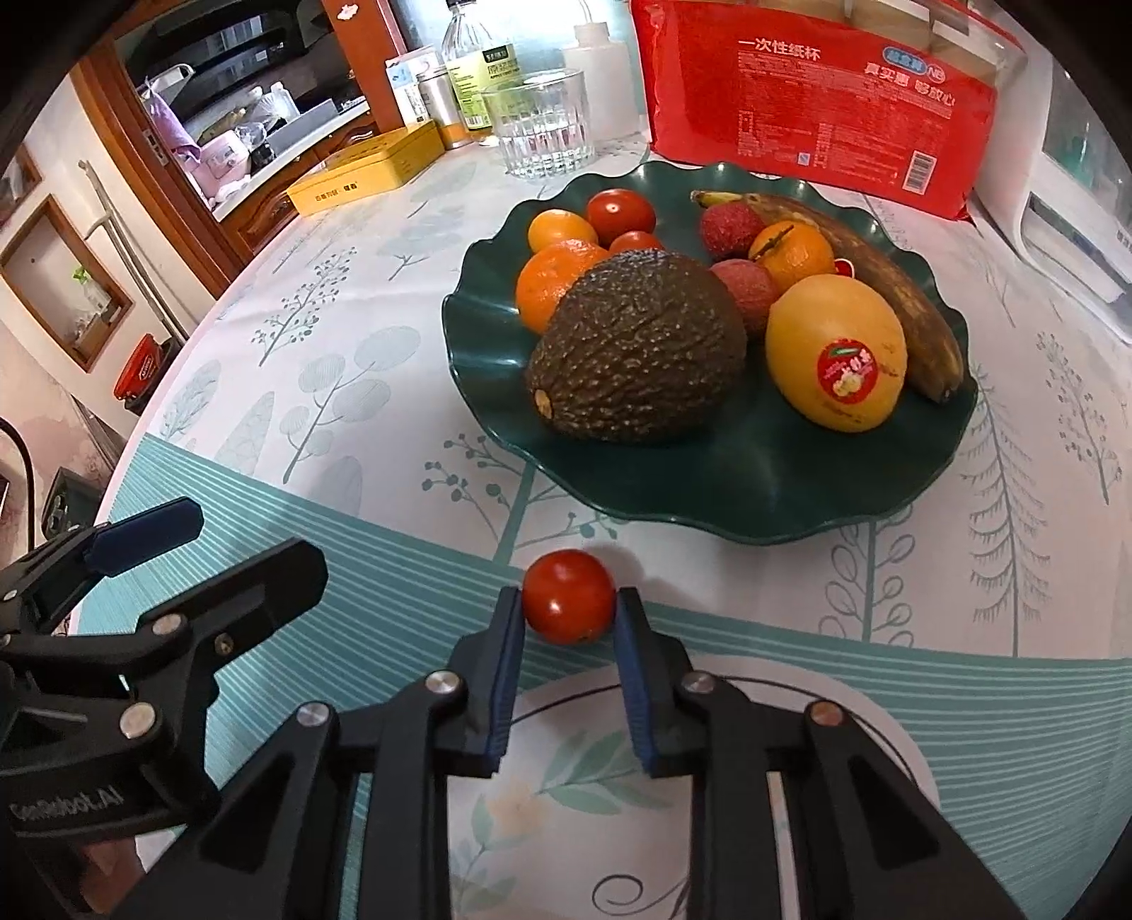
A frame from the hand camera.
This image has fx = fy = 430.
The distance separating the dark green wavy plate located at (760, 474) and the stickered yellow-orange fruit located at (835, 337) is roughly 5.2 cm.
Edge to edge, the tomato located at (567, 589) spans 2.6 cm.
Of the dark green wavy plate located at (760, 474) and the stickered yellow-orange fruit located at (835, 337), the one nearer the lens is the stickered yellow-orange fruit.
